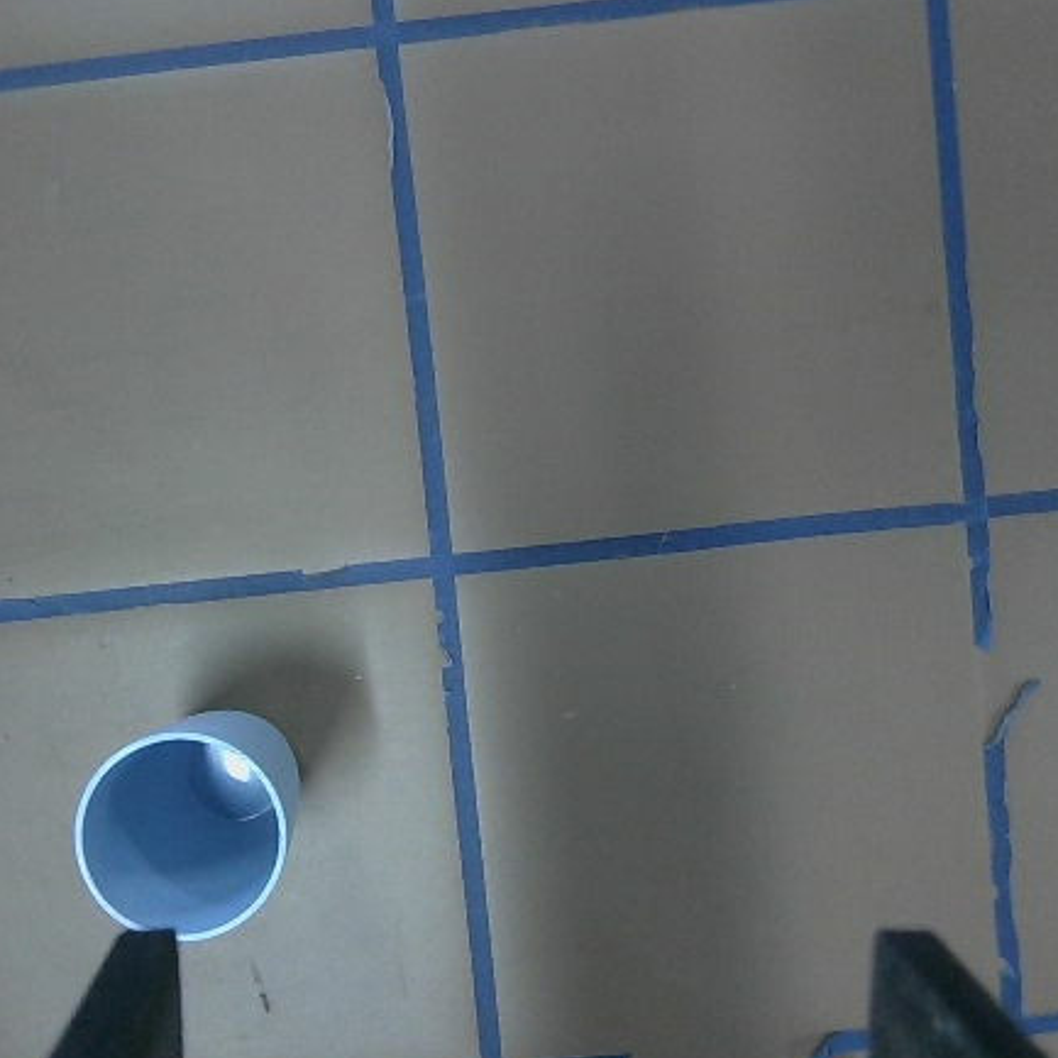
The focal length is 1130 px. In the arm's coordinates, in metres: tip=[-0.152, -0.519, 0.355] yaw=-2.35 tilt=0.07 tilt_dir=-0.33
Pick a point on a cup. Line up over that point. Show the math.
Cup: at (186, 814)
Where the gripper would land: (481, 642)
Error right in the image ≈ -0.133 m
Error up in the image ≈ -0.074 m
Image right, in the arm's axes = (cos(yaw), sin(yaw)) = (cos(-2.35), sin(-2.35)) = (-0.703, -0.711)
Image up, in the arm's axes = (-sin(yaw), cos(yaw)) = (0.711, -0.703)
Move = error right * image right + error up * image up = -0.133 * (-0.703, -0.711) + (-0.074) * (0.711, -0.703) = (0.041, 0.147) m
Target = tip + move = (-0.152, -0.519) + (0.041, 0.147) = (-0.111, -0.372) m
Distance to move = sqrt(0.041^2 + 0.147^2) = 0.153 m
Lined up already (within 0.02 m)? 0.153 >= 0.02, so no
